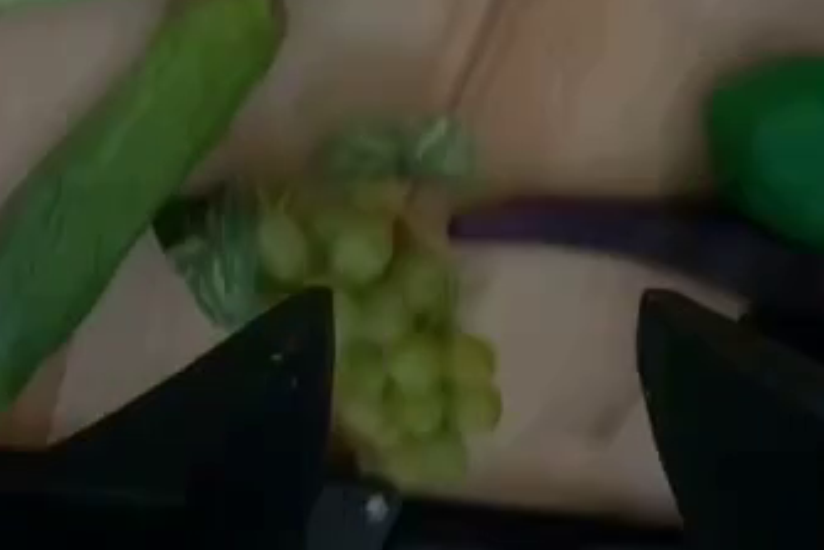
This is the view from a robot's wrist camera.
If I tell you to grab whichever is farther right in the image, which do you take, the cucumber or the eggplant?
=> the eggplant
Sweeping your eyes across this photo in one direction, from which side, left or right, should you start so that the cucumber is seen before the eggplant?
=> left
